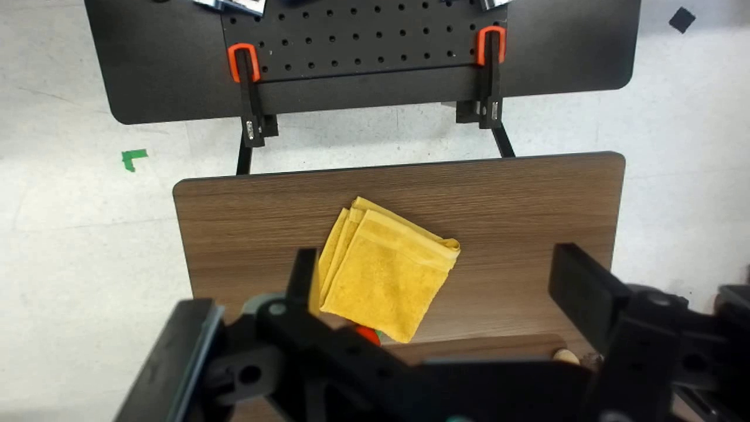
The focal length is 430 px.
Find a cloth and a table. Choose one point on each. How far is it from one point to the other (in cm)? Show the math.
Cloth: at (389, 270), depth: about 62.0 cm
Table: at (528, 211), depth: about 59.5 cm
Offset across the image: about 20.9 cm
Depth offset = 62.0 - 59.5 = 2.5 cm
Distance = sqrt(offset across the image^2 + depth offset^2) = sqrt(20.9^2 + 2.5^2) = 21.0 cm
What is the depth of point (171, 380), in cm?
8.3
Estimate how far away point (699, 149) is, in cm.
132.2
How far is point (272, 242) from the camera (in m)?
0.61
